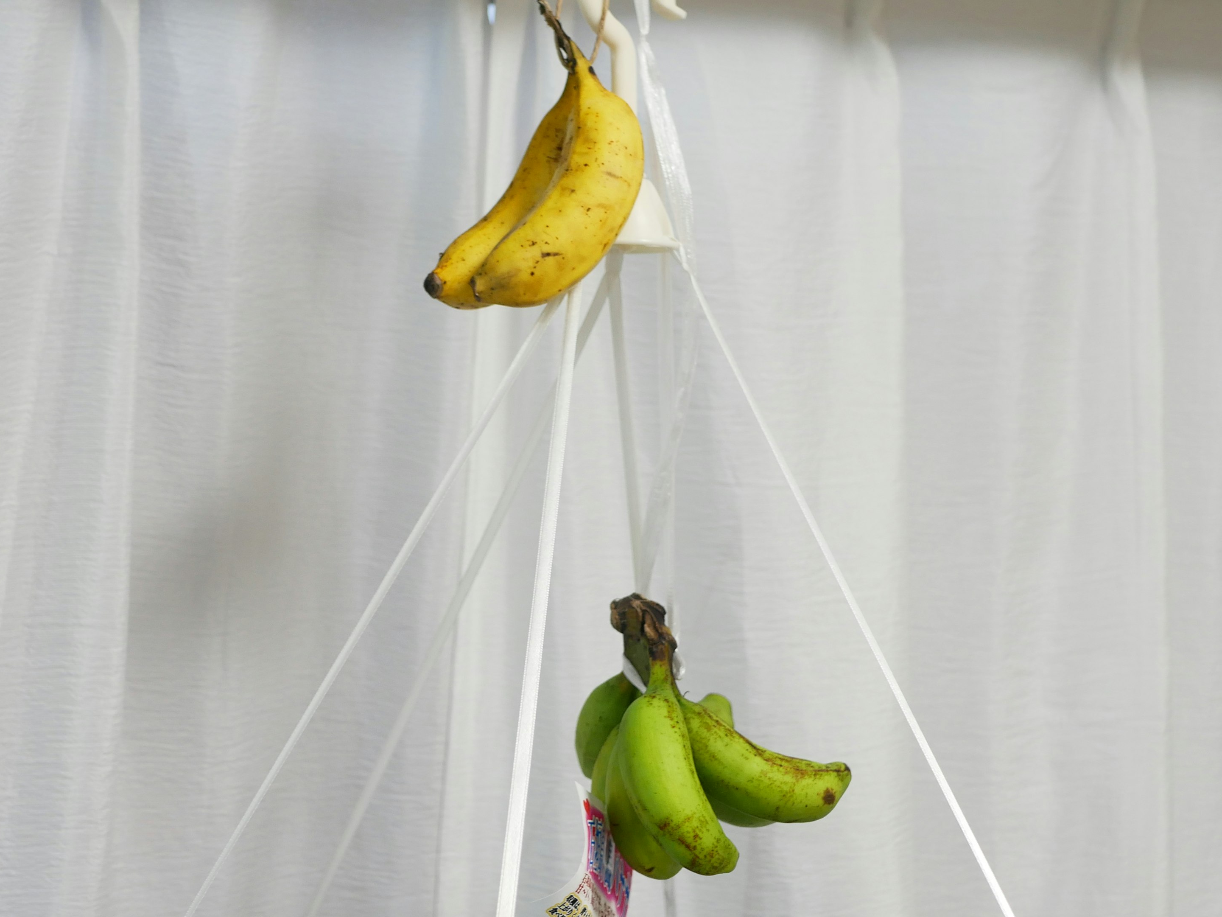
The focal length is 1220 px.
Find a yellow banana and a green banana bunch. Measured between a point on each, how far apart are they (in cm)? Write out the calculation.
Yellow banana: at (571, 199), depth ≈ 58.4 cm
Green banana bunch: at (685, 763), depth ≈ 57.1 cm
Difference in the image plane ≈ 27.3 cm
Depth difference = 58.4 − 57.1 = 1.3 cm
Distance = √(difference in the image plane² + depth difference²) = √(27.3² + 1.3²) = 27.3 cm
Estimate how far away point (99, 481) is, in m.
0.832
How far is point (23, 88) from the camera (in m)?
0.818
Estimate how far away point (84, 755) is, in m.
0.822
